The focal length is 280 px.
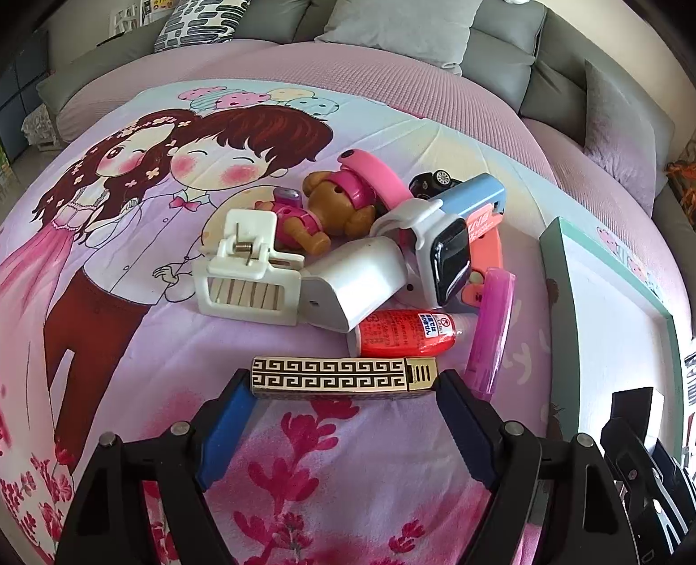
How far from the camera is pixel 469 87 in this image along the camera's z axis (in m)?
0.491

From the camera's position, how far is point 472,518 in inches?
3.60

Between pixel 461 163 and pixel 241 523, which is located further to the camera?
pixel 461 163

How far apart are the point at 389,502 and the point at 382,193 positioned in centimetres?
15.4

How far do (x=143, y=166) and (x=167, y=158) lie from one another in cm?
2.5

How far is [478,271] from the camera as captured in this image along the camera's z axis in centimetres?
15.6

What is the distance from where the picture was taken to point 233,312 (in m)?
0.127

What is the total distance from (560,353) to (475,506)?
109mm

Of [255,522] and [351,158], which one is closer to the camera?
[255,522]

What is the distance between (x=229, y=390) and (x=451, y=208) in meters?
0.129

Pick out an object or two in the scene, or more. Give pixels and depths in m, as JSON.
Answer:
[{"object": "white clip", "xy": [247, 275], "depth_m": 0.101}]

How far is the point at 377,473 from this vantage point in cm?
10.3

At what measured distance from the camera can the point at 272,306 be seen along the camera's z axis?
0.128 metres

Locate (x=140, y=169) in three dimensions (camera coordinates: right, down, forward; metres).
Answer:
(-0.181, -0.103, 0.177)

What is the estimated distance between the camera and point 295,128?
0.226 meters

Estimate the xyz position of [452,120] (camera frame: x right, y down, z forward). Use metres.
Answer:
(0.155, -0.245, 0.341)

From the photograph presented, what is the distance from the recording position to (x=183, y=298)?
13.1 centimetres

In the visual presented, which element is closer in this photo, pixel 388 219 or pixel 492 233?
pixel 388 219
